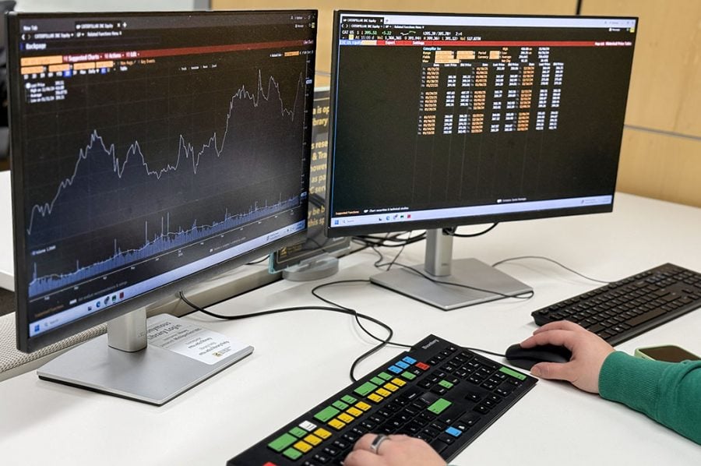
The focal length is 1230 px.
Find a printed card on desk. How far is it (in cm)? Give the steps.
Pixel: (191, 340)
Endpoints: (148, 326), (237, 353)
Size in pixels = √((237 − 148)² + (353 − 326)²) = 93 px
Real size ≈ 13.2 cm
Depth = focal length × real size ÷ size in pixels = 1230 × 13.2 ÷ 93 = 174.6 cm
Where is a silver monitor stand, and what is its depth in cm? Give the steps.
Pixel: (142, 359)
Endpoints: (36, 372), (251, 348)
Size in pixels = √((251 − 36)² + (372 − 348)²) = 216 px
Real size ≈ 29.2 cm
Depth = focal length × real size ÷ size in pixels = 1230 × 29.2 ÷ 216 = 166.3 cm
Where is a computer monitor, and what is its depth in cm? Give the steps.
Pixel: (151, 175)
Endpoints: (70, 381), (213, 13)
Size in pixels = √((213 − 70)² + (381 − 13)²) = 395 px
Real size ≈ 50.1 cm
Depth = focal length × real size ÷ size in pixels = 1230 × 50.1 ÷ 395 = 156.0 cm
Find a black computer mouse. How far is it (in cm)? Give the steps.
Pixel: (537, 354)
Endpoints: (506, 356), (571, 353)
Size in pixels = √((571 − 506)² + (356 − 353)²) = 65 px
Real size ≈ 9.2 cm
Depth = focal length × real size ÷ size in pixels = 1230 × 9.2 ÷ 65 = 174.1 cm
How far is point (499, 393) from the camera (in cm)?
163.7
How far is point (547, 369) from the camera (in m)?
1.70
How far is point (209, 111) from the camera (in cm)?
161.4
